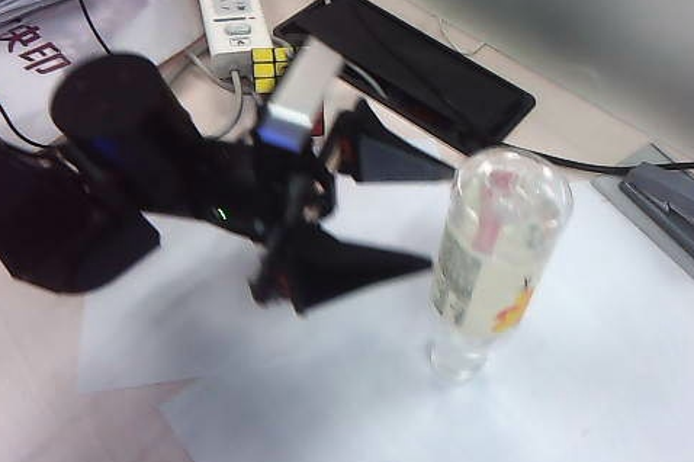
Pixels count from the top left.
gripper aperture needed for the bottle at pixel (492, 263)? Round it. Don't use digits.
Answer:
six centimetres
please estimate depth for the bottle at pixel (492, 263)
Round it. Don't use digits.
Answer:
thirty-four centimetres
